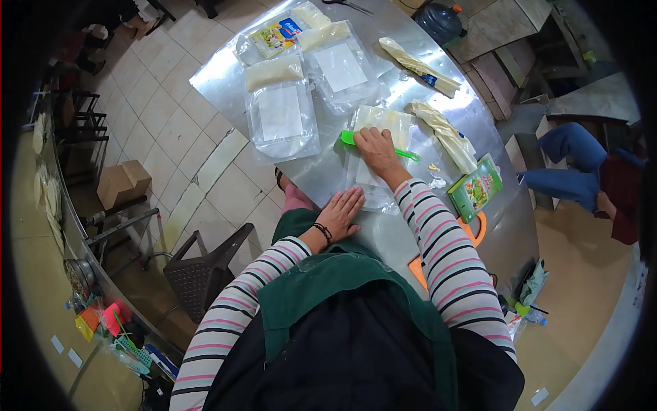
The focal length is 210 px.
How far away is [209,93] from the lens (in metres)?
0.390

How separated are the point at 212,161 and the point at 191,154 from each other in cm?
15.7

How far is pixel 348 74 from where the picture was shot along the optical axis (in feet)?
1.378

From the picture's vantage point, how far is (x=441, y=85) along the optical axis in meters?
0.436

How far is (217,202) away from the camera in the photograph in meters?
1.150

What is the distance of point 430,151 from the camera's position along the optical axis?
0.497 m

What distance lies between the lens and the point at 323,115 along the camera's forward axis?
44.0 centimetres

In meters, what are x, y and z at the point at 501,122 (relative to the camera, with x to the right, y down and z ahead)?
(1.370, -0.742, 1.166)

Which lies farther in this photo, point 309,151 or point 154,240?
point 154,240

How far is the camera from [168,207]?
1.091 m

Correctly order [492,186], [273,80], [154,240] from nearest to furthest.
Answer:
[273,80]
[492,186]
[154,240]

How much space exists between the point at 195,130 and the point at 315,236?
3.648 ft

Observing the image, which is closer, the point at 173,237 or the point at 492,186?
the point at 492,186

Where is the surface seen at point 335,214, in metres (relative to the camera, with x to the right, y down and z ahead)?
(0.007, 0.001, 0.479)

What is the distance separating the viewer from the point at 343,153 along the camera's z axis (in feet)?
1.555

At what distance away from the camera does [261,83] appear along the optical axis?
0.396 m

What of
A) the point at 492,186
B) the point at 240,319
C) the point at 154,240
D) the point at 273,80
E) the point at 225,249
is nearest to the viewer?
the point at 240,319

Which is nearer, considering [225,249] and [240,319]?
[240,319]

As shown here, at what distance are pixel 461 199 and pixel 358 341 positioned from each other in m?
0.499

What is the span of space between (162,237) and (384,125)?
5.055 feet

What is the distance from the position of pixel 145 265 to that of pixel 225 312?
179.6cm

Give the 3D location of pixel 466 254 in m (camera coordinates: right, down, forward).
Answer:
(0.194, 0.059, 0.258)

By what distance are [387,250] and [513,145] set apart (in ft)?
3.998
